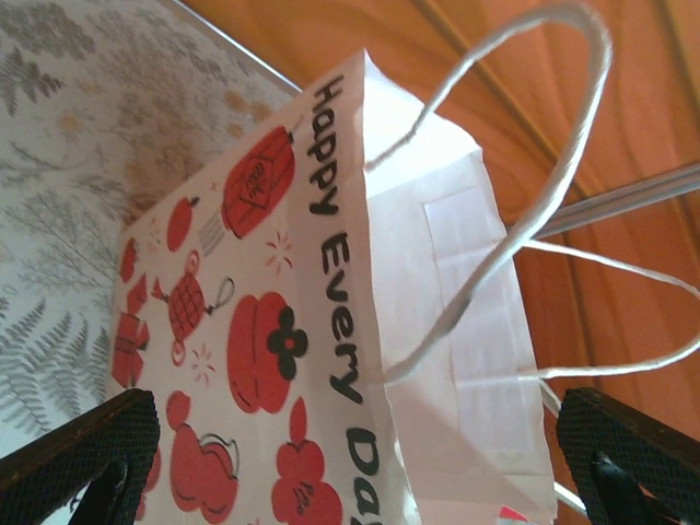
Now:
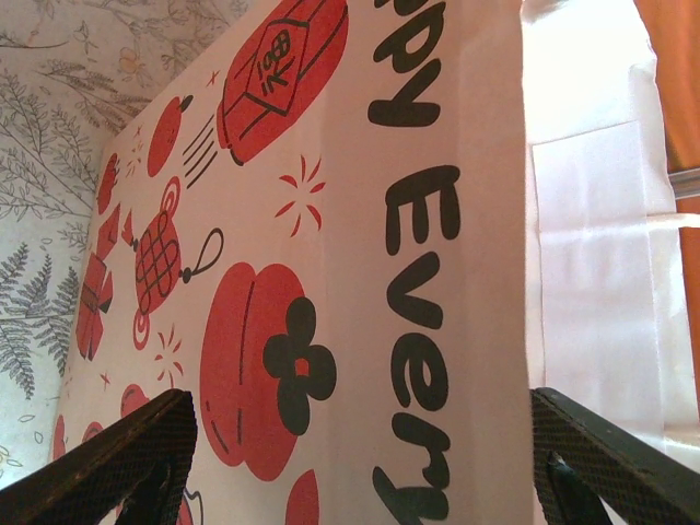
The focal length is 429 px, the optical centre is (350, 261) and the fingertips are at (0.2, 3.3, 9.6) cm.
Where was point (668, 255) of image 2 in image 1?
[507, 266]
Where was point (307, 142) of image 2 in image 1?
[279, 223]
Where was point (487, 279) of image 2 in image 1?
[358, 277]
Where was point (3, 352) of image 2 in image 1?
[59, 396]
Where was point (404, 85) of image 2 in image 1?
[324, 196]
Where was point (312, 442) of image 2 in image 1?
[298, 380]
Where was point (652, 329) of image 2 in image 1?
[505, 311]
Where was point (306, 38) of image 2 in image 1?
[273, 168]
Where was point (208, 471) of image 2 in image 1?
[238, 423]
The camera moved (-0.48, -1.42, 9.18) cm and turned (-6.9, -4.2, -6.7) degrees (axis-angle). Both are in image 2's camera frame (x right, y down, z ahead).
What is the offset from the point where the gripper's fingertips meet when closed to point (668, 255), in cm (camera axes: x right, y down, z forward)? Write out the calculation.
Same point in image 1: (507, 266)
Lens distortion: small
With the camera's turn undone = (507, 266) rotated by (6.9, 4.2, 6.7) degrees = (546, 234)
Disparity in x = 546 - 668 = -122 px
Pixels from centre = 546 - 350 = 196 px
Depth = (focal length * move right - pixels from centre * move ahead) / disparity = (429 * (-0.48) - 196 * 9.18) / (-122) = (-205.92 - 1799.28) / (-122) = -2005.2 / (-122) = 16.4 cm
Right of the camera ≈ 12.3 cm
Down from the camera ≈ -0.2 cm
From the fingertips = (right, down, depth) - fingertips = (12.3, -0.2, 16.4) - (0.2, 3.3, 9.6) = (12.1, -3.5, 6.8) cm
Is that point where the fingertips would close? no
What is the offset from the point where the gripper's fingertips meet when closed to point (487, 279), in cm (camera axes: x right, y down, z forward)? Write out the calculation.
Same point in image 1: (358, 277)
Lens distortion: small
With the camera's turn undone = (358, 277) rotated by (6.9, 4.2, 6.7) degrees = (391, 228)
Disparity in x = 391 - 487 = -96 px
Pixels from centre = 391 - 350 = 41 px
Depth = (focal length * move right - pixels from centre * move ahead) / disparity = (429 * (-0.48) - 41 * 9.18) / (-96) = (-205.92 - 376.38) / (-96) = -582.3 / (-96) = 6.1 cm
Right of the camera = (x - centre x) * depth / focal length = (487 - 350) * 6.1 / 429 = 1.9 cm
Down from the camera = (y - centre y) * depth / focal length = (279 - 261) * 6.1 / 429 = 0.3 cm
From the fingertips = (right, down, depth) - fingertips = (1.9, 0.3, 6.1) - (0.2, 3.3, 9.6) = (1.7, -3.0, -3.5) cm
Is that point where the fingertips would close? no
